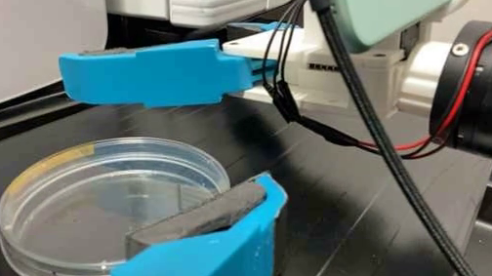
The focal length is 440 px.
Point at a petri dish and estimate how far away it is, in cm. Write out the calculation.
Location: (67, 213)
Edge pixels: (11, 264), (177, 142)
Span in pixels = sqrt((177 - 11)**2 + (264 - 142)**2) = 206 px
Physical span ~ 8.7 cm
Depth = focal length * physical span / span in pixels = 440 * 8.7 / 206 = 18.6 cm
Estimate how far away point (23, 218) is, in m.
0.17
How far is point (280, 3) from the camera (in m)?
0.49
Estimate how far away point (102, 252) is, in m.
0.17
